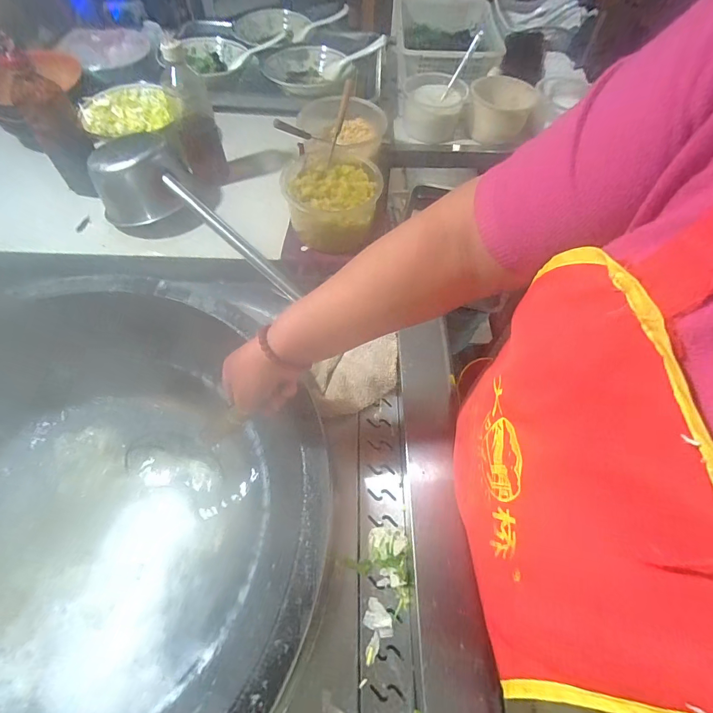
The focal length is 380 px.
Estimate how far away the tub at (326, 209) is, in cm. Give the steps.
Opposite edges: (337, 154), (337, 255)
Actual size ≈ 16.3 cm
Size in the image = 255 − 154 = 101 px
Distance = focal length × actual size / size in the image = 380 × 16.3 / 101 = 61.3 cm
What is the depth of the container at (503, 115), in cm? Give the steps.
Opposite edges: (502, 75), (502, 145)
Actual size ≈ 14.4 cm
Size in the image = 145 − 75 = 70 px
Distance = focal length × actual size / size in the image = 380 × 14.4 / 70 = 78.2 cm
